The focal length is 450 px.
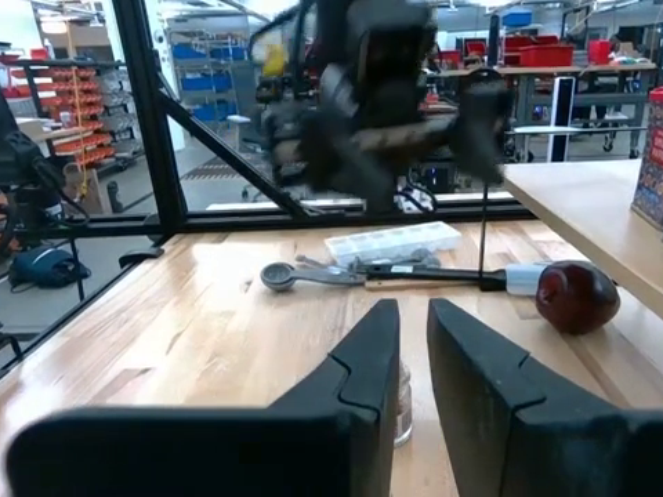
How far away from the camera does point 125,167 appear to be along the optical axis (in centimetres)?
410.1

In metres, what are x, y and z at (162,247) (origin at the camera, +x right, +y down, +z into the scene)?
(-0.261, -0.001, 0.721)

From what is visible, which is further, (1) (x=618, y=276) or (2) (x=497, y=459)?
(1) (x=618, y=276)

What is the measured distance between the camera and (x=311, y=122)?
284 millimetres

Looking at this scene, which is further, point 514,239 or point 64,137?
point 64,137

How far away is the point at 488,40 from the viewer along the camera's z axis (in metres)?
4.392

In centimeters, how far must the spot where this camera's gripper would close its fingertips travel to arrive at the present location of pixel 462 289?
43.0

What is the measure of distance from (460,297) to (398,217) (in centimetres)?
26.8

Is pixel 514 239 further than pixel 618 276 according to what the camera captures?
Yes

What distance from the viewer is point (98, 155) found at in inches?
150.22

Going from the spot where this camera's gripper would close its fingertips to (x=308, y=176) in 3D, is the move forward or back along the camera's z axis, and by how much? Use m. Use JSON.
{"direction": "forward", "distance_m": 0.196}

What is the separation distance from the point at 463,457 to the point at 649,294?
0.572 ft

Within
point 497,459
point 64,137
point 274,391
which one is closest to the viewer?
point 497,459

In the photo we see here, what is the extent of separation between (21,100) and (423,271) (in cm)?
408.1

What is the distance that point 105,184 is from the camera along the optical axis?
377.1 cm

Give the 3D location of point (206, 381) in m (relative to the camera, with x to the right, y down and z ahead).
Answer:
(-0.107, 0.116, 0.399)

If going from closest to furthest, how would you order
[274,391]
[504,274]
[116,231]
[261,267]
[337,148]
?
[337,148] < [274,391] < [504,274] < [261,267] < [116,231]

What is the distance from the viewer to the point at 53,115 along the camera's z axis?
12.220 feet

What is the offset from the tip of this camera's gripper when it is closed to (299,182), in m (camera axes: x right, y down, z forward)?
(-0.041, -0.063, 0.201)

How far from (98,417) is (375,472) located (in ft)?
0.130

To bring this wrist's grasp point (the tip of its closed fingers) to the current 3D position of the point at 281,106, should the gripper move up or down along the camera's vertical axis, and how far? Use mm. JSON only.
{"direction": "up", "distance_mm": 111}

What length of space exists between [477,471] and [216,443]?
5.3 cm

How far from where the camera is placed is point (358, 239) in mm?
642

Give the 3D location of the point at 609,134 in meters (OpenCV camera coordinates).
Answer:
(2.776, -1.137, 4.219)

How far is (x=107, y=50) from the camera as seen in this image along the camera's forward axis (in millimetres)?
4174

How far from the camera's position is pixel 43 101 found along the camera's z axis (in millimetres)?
3662

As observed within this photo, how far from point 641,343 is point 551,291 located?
0.303 feet
